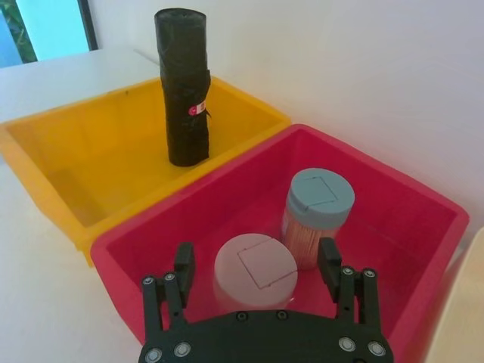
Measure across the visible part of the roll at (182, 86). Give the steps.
Real span ≈ 4.6 cm
Opposite edges: (162, 88), (209, 85)
Span in the image = √((209 − 162)² + (88 − 85)²) = 47 px
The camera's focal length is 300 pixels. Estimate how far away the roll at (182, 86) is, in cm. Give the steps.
Depth = focal length × real span ÷ span in the image = 300 × 4.6 ÷ 47 = 29.4 cm
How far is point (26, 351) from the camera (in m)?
0.21
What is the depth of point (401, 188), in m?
0.28
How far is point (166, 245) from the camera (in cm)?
24.6
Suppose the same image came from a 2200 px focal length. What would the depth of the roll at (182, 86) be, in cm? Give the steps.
Depth = focal length × real span ÷ span in the image = 2200 × 4.6 ÷ 47 = 215.3 cm
